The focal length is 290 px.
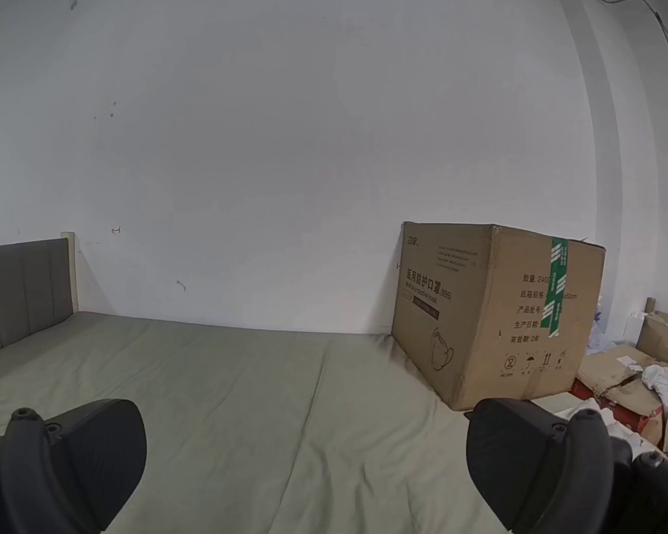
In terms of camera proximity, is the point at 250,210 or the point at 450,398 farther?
the point at 250,210

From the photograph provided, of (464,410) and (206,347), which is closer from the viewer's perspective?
(464,410)

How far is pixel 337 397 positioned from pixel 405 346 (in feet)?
1.518

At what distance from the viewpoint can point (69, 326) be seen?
2.777ft

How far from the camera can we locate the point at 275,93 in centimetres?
107.6

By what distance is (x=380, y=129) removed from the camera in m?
1.157

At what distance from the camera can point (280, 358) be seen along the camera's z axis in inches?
36.68

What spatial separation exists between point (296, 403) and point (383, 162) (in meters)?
0.977

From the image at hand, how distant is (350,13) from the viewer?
1.055 meters

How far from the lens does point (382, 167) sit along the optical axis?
118.4cm

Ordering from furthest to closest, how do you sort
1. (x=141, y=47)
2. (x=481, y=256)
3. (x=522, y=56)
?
(x=522, y=56) > (x=141, y=47) > (x=481, y=256)

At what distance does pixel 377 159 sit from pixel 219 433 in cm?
112.1

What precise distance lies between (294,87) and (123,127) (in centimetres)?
79.5

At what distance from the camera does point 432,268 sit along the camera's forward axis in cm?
95.1

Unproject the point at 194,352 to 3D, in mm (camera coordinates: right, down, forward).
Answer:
(-459, 289, 874)

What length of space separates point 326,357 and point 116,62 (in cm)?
166.1

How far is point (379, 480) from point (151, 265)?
3.798ft

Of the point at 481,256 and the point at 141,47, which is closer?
the point at 481,256

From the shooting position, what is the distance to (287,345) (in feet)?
3.415

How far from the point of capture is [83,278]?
3.419 ft

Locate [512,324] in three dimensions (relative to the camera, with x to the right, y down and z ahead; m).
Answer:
(0.475, 0.151, 0.677)

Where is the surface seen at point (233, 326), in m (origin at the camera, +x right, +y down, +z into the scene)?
(-0.428, 0.257, 1.188)

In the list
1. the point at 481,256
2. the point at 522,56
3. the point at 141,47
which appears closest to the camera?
the point at 481,256
